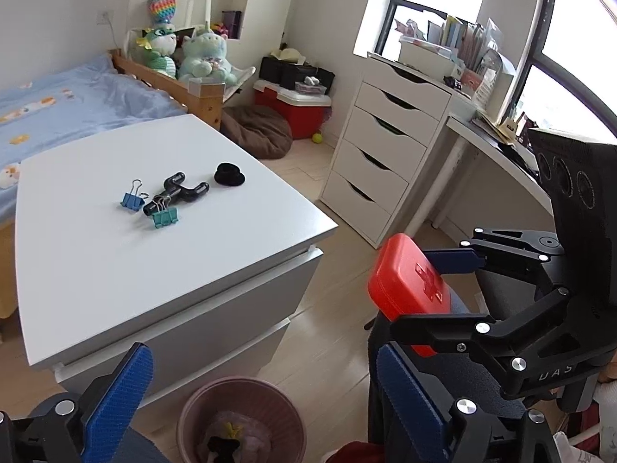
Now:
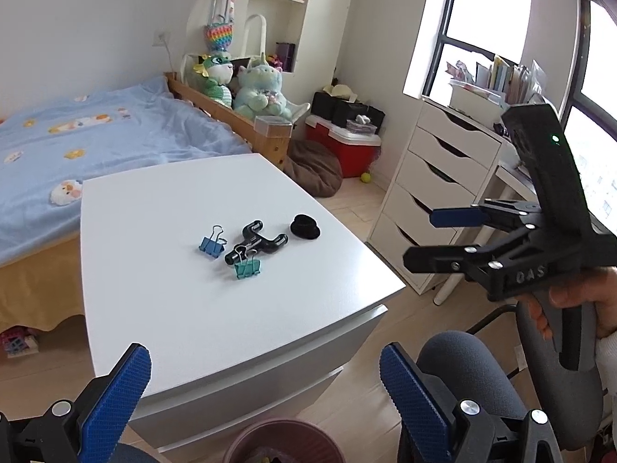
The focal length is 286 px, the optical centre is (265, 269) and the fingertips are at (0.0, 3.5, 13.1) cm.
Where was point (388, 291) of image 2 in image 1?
[319, 231]
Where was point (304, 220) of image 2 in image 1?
[227, 168]
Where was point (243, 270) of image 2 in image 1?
[160, 219]
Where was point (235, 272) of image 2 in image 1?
[153, 222]
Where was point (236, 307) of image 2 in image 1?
[152, 255]
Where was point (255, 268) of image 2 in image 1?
[172, 216]
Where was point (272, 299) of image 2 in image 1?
[190, 245]
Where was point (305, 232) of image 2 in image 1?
[229, 179]
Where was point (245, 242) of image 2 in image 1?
[164, 193]
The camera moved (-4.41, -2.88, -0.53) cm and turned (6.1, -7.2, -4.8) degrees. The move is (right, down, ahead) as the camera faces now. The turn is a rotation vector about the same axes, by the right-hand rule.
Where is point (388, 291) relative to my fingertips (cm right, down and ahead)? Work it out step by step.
Same point in image 1: (319, 231)
Lens distortion: too large to triangulate
Depth by eye ≈ 31.3 cm
Right of the camera ≈ 14.4 cm
Down from the camera ≈ 2.6 cm
From the fingertips = (right, down, depth) − fingertips = (14.4, 2.6, 31.3) − (0.0, 3.5, 13.1) = (14.4, -0.9, 18.2) cm
Would closing now pinch that exact spot? no
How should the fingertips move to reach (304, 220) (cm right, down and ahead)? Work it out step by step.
Same point in image 1: (227, 168)
Lens distortion: too large to triangulate
Depth by eye ≈ 36.2 cm
Right of the camera ≈ 5.0 cm
Down from the camera ≈ -6.4 cm
From the fingertips = (right, down, depth) − fingertips = (5.0, -6.4, 36.2) − (0.0, 3.5, 13.1) = (5.0, -9.9, 23.1) cm
Would closing now pinch that exact spot? no
